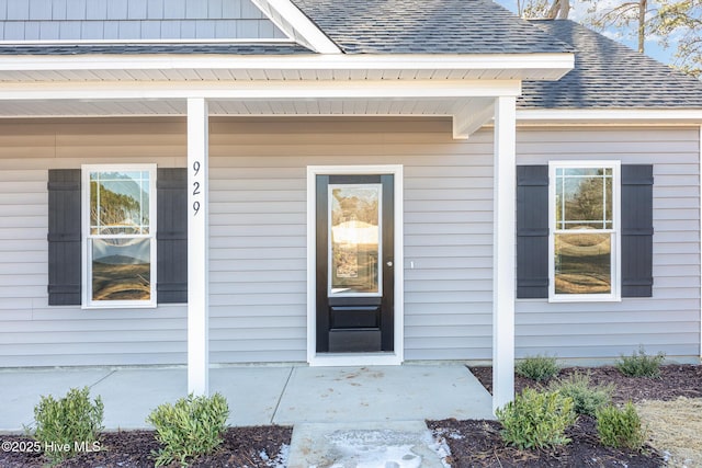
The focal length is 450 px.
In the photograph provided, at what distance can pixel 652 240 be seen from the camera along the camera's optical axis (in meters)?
4.88

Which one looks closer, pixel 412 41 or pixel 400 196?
pixel 412 41

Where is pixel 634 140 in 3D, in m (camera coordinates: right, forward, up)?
(3.08, 4.87, 1.01)

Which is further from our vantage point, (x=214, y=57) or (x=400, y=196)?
(x=400, y=196)

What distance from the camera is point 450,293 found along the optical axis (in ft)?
15.9

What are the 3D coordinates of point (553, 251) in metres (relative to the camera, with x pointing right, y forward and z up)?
(2.20, 4.87, -0.19)

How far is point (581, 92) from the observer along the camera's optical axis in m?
4.84

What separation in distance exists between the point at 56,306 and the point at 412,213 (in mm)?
3873

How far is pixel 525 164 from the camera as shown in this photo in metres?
4.85

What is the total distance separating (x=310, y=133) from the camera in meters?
4.77

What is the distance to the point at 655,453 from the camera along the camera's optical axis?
291 centimetres

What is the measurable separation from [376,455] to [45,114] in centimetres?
439

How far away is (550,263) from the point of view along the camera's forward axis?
4.85 m

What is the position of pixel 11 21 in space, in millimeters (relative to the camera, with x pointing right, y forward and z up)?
(-2697, 3564, 1690)

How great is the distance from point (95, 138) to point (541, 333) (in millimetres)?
5185

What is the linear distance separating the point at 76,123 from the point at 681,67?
13110 mm

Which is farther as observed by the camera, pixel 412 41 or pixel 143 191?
pixel 143 191

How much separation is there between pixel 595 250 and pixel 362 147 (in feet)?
9.14

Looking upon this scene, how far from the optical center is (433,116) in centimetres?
480

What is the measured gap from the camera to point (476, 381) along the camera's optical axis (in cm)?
425

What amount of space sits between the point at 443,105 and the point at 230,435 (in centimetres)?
339
